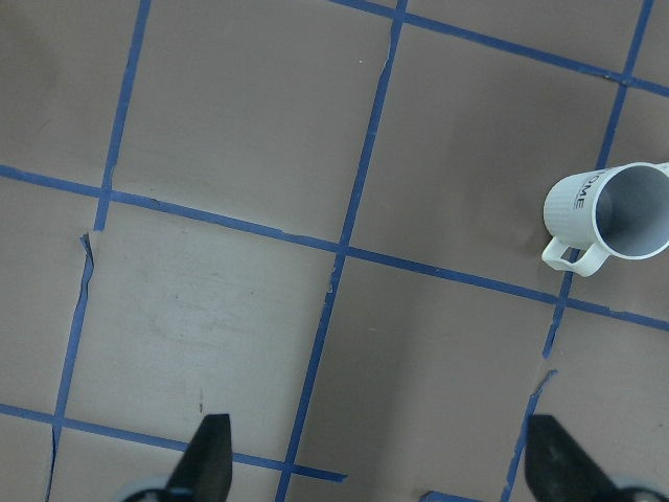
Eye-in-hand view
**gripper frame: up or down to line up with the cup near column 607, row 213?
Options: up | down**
up

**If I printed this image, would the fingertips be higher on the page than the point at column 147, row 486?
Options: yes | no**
yes

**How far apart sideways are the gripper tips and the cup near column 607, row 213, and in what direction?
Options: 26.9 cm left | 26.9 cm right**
26.9 cm right

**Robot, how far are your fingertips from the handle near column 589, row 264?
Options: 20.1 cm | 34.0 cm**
34.0 cm

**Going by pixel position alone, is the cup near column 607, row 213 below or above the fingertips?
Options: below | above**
above

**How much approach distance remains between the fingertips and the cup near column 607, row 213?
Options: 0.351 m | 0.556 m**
0.351 m

